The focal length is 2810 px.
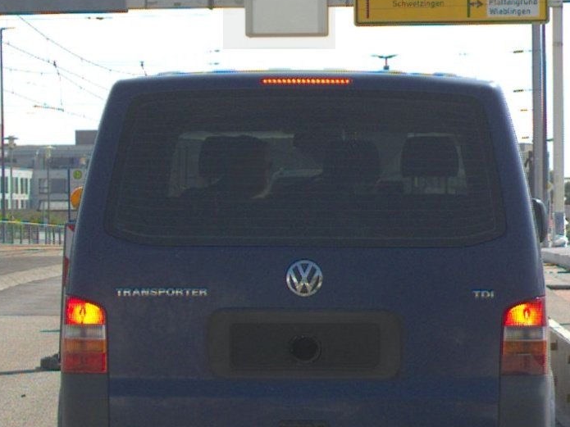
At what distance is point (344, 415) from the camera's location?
9.94 metres

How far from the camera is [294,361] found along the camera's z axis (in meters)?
10.0

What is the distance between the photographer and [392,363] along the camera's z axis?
10048 millimetres

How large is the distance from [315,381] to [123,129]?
115 centimetres

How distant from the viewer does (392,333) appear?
9950 millimetres

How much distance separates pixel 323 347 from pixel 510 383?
2.23 ft

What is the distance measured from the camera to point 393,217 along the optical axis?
9987 millimetres

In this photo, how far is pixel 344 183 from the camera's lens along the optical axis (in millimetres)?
9981

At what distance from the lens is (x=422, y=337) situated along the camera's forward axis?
32.7 feet

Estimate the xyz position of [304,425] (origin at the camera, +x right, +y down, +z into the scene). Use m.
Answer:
(0.07, 0.75, 9.97)

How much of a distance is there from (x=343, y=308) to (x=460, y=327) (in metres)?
0.42

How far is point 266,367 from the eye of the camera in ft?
32.8

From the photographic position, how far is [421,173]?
10.0 metres

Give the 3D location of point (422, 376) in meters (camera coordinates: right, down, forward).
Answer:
(0.49, 0.58, 9.97)

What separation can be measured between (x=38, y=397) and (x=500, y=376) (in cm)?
1027

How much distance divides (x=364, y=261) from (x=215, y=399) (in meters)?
0.72

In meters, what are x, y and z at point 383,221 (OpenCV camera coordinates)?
(0.35, 0.03, 10.00)

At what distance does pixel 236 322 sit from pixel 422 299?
0.67 meters
